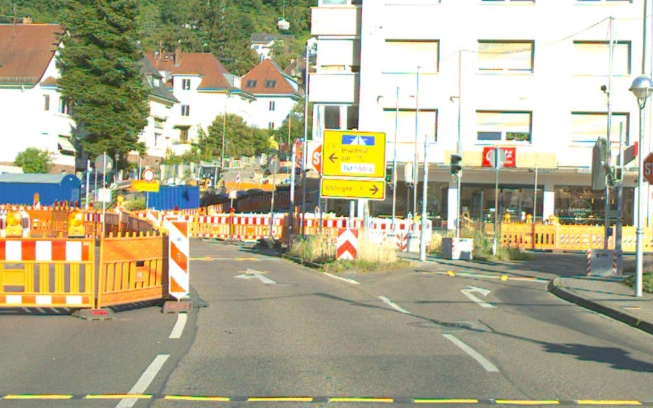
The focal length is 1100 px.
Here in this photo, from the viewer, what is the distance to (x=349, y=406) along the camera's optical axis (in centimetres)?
851

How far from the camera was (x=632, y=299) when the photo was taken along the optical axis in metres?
18.3

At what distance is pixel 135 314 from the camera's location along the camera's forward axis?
1568cm

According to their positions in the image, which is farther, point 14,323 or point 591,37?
point 591,37

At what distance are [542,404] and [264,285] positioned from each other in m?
12.9

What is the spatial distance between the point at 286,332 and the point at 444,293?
7232mm

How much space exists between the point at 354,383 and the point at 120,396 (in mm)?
1985

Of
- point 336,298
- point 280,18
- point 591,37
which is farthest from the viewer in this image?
point 591,37

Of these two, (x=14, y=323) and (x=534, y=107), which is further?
(x=534, y=107)

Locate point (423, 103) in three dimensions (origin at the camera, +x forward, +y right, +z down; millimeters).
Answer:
(49196, 4366, -4299)

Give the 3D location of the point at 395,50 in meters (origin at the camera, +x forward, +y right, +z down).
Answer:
(49.77, 3.15, -6.65)

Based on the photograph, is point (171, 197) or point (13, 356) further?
point (171, 197)

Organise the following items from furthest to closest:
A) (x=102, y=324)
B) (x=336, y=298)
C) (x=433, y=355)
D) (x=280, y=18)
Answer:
(x=280, y=18)
(x=336, y=298)
(x=102, y=324)
(x=433, y=355)

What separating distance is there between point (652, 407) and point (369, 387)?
7.90 feet

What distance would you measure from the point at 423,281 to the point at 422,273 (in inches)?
104

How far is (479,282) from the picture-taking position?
915 inches

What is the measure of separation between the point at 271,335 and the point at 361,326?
1791 mm

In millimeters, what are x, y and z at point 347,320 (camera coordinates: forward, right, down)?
(15300, 293, 1551)

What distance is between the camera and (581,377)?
10.1 metres

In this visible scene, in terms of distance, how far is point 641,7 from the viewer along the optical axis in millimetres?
47100

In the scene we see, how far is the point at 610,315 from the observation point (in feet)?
54.2

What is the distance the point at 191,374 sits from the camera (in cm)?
1018

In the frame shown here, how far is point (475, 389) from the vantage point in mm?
9422
